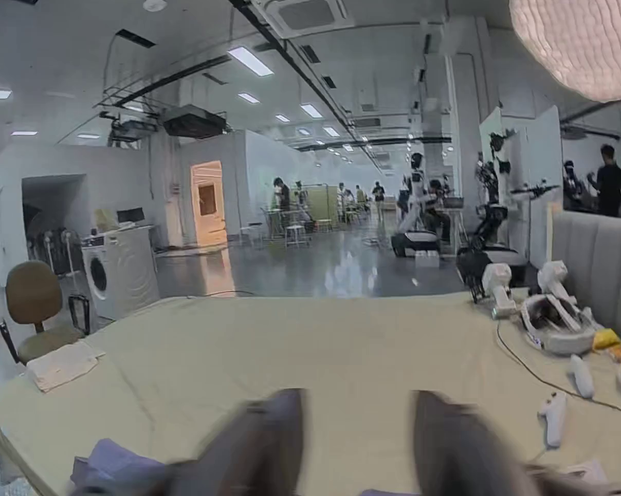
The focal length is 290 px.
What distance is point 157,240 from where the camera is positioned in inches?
294.59

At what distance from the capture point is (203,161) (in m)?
7.541

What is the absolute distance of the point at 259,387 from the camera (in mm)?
653

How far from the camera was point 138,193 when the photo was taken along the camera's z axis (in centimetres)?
724.5

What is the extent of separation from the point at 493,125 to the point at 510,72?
13.820 ft

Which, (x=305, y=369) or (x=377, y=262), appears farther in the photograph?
(x=377, y=262)

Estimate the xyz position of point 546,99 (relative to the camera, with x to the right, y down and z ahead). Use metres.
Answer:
(5.971, -4.162, 5.323)

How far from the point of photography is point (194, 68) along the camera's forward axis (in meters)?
4.737

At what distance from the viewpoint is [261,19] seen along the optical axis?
11.937 feet

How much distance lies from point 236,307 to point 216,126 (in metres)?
7.059

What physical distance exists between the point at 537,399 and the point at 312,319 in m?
0.782

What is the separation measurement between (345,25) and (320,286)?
335.6 centimetres

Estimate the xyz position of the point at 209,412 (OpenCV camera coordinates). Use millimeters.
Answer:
(-238, 356, 566)

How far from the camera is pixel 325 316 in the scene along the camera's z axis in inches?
42.27

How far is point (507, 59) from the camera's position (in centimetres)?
515.3

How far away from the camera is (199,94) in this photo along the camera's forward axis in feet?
22.833

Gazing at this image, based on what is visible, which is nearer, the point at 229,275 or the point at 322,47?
the point at 229,275

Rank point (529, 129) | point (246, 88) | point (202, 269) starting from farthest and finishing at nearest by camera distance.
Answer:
1. point (246, 88)
2. point (202, 269)
3. point (529, 129)

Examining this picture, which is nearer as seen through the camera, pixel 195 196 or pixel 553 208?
pixel 553 208

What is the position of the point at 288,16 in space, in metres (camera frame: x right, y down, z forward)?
(-0.405, -2.831, 2.887)

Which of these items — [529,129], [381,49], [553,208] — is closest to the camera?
[553,208]

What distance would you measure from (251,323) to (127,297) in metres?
2.199

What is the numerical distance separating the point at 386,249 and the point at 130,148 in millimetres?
7225
